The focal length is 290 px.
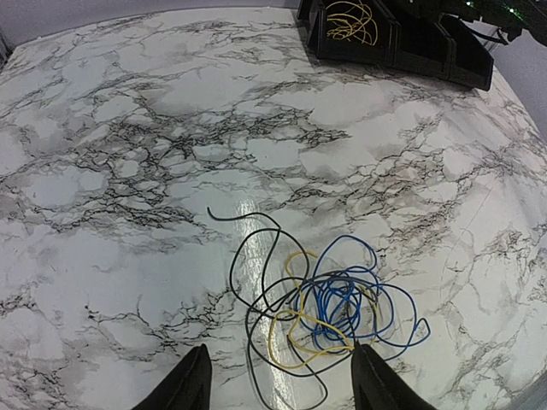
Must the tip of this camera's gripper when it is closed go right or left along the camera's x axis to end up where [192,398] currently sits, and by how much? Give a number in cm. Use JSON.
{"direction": "left", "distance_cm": 2.7}

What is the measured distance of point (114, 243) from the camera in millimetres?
240

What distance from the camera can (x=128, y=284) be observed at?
8.99 inches

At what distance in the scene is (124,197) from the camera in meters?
0.26

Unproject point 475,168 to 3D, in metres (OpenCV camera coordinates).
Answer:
(0.292, -0.063, 0.359)

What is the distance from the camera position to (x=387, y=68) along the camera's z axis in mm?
415

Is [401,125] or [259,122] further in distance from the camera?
[401,125]

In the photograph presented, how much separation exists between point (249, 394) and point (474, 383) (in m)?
0.25

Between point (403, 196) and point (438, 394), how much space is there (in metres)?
0.23

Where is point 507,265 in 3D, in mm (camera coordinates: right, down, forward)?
(308, 74, 301)

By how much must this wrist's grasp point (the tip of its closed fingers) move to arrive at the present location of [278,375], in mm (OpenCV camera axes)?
(-2, 87, 126)

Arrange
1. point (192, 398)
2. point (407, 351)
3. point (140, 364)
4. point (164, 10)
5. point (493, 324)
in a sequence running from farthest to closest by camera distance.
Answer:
point (164, 10) → point (493, 324) → point (407, 351) → point (140, 364) → point (192, 398)

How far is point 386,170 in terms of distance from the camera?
324 mm

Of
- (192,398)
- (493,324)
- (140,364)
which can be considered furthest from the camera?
(493,324)

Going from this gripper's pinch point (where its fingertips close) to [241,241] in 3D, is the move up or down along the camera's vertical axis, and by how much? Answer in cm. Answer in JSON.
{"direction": "up", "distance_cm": 2.5}

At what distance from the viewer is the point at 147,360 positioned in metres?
0.21

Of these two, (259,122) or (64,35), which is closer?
(259,122)

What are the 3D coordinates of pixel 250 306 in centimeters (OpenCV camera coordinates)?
(-2.4, 8.2, 23.7)

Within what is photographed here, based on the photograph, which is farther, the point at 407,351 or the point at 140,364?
the point at 407,351

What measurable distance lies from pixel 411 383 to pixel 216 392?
18.4 cm

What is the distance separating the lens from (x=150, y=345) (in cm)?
21.1

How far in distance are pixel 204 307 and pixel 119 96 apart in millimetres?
279

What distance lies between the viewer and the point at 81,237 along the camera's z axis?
0.24m

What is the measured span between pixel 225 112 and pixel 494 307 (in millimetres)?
406

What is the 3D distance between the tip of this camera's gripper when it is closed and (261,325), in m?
0.15

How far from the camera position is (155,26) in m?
0.38

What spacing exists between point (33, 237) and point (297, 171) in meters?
0.29
